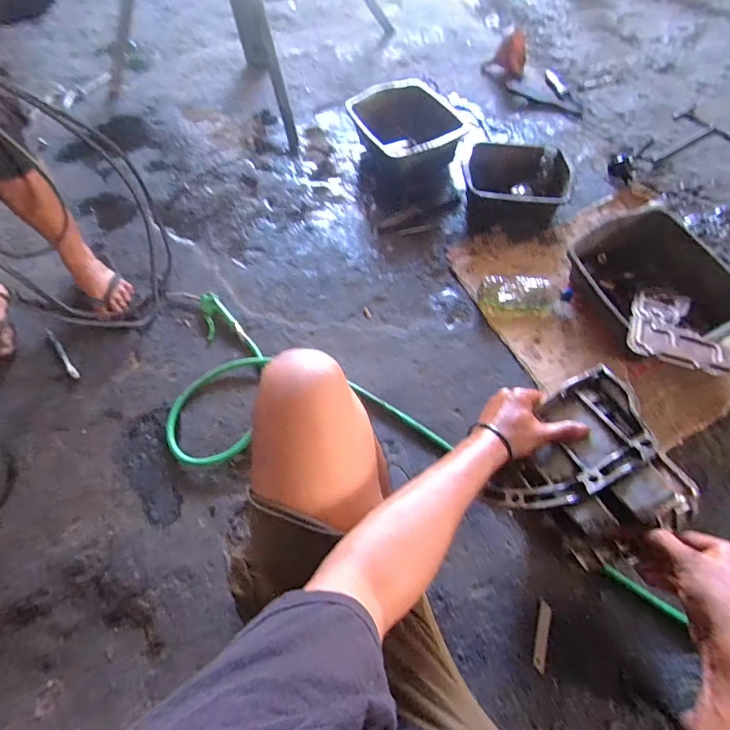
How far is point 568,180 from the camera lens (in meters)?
1.111

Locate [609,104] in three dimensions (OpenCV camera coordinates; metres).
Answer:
(0.836, -0.893, 1.382)

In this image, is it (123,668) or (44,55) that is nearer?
(123,668)

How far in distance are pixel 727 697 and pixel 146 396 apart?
1.039 m

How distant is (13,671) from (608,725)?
1012mm

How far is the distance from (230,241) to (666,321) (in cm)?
110.9

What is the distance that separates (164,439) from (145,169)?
95.7 cm

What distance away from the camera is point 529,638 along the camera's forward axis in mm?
761

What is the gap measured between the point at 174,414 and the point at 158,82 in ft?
4.637

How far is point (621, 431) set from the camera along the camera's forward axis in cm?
50.9

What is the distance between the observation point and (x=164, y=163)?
1.378 metres

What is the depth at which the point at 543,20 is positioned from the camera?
5.337 ft

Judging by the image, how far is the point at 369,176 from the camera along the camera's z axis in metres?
1.263

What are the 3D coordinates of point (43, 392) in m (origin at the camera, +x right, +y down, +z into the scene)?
(-0.748, 0.060, 1.002)

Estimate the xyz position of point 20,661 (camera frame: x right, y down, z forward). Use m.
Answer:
(-0.613, 0.525, 0.790)

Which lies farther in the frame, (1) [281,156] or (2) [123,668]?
(1) [281,156]

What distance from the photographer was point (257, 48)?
56.91 inches

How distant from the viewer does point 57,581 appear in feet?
2.727

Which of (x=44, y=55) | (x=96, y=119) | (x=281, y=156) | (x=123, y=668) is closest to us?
(x=123, y=668)

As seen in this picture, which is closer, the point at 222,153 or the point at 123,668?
the point at 123,668

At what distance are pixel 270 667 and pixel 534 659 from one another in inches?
28.24

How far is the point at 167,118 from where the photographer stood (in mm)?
1498

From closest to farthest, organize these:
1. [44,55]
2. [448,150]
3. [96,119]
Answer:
[448,150] → [96,119] → [44,55]
